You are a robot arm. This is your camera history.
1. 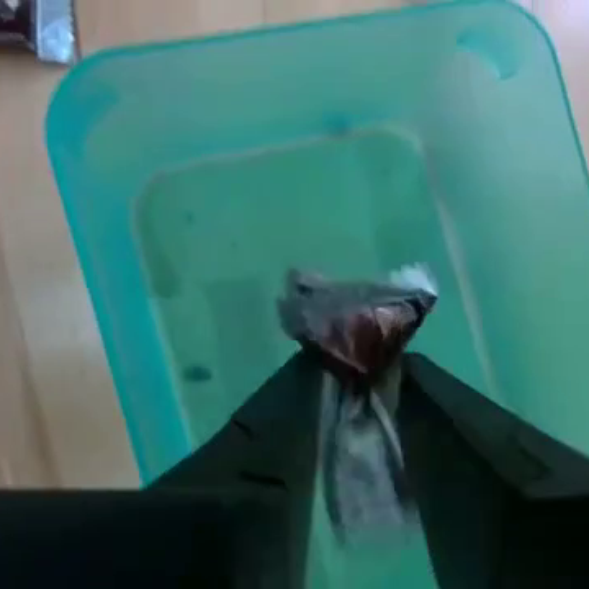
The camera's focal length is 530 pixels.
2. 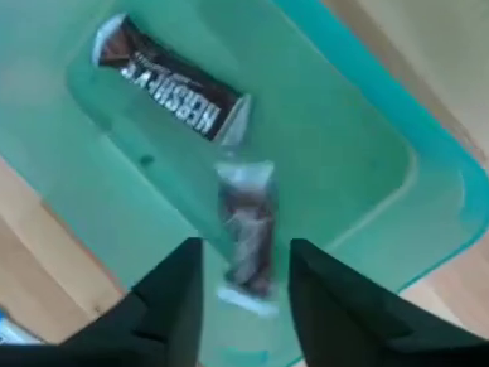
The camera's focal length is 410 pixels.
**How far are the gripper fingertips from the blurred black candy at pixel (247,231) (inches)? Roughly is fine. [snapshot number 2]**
Estimated at 4 inches.

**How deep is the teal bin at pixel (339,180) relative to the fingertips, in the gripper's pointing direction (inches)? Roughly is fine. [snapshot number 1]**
Around 4 inches forward.

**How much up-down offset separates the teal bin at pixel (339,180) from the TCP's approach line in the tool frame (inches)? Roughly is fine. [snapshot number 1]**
Looks like 1 inch up.

